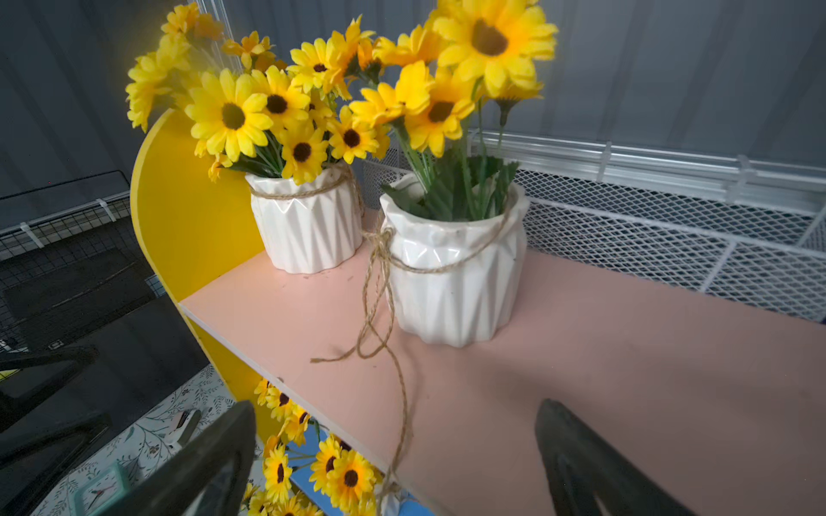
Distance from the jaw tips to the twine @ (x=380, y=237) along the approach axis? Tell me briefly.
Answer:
Still 8.6 cm.
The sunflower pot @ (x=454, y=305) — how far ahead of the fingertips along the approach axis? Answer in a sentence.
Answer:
That'd be 7.2 cm.
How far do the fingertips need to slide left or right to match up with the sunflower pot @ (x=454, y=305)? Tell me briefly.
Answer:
Roughly 2.9 cm right.
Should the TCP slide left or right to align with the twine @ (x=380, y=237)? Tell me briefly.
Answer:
Left, as far as I can tell.
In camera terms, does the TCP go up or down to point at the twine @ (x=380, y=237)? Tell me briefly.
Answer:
Direction: up.
